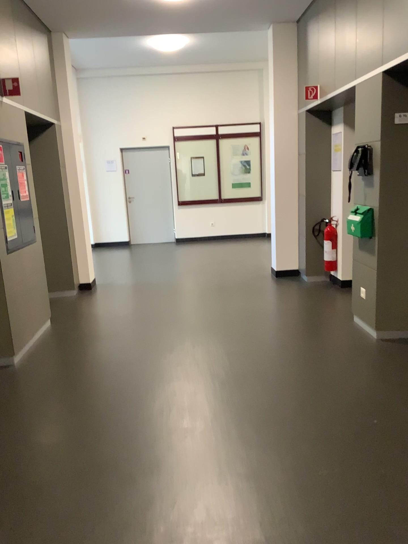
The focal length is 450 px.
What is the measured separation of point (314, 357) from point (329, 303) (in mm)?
1503

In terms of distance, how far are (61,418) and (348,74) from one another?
3.47 m

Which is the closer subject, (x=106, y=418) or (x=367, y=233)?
(x=106, y=418)

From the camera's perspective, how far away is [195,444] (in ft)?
7.99

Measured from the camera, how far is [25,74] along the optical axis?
428 centimetres

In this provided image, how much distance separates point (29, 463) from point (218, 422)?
1037 mm

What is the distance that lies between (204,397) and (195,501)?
0.94 m

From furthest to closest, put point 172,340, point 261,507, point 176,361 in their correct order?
point 172,340
point 176,361
point 261,507

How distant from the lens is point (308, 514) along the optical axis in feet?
6.27

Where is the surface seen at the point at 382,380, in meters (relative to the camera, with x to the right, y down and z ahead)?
(1.19, 0.74, 3.04)

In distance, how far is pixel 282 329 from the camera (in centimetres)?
414

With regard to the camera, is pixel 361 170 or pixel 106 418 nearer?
pixel 106 418

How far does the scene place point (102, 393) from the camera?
10.0 ft

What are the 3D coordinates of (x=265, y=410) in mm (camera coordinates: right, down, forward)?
(369, 848, 2742)

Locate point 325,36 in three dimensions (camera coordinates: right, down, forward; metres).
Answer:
(1.17, -2.28, 4.39)

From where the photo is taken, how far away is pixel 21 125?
12.8 feet

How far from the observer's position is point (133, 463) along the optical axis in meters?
2.30

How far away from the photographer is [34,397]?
3059 mm

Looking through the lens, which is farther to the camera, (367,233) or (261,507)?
(367,233)

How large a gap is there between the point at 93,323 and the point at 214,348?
1453mm

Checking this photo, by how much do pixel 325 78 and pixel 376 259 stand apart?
198 centimetres

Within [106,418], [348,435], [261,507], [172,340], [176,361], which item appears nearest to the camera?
[261,507]

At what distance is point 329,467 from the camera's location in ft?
7.23
